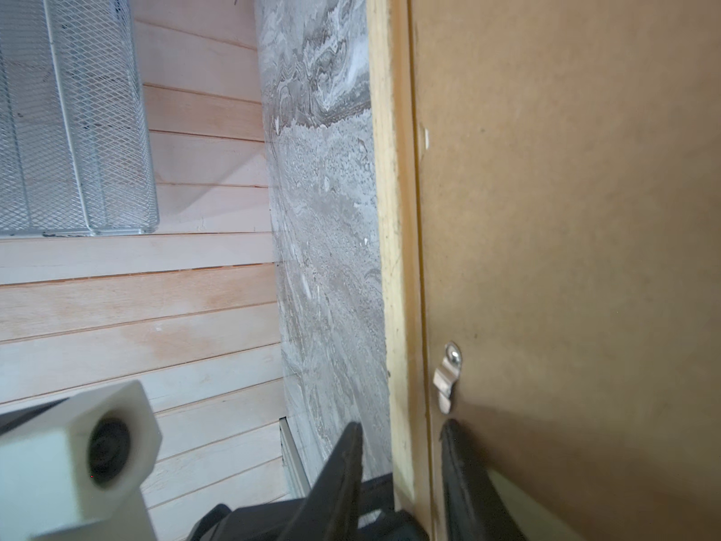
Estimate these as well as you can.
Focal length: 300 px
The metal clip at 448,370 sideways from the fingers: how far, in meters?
0.016 meters to the right.

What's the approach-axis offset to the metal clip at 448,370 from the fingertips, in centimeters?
0.8 centimeters ahead.

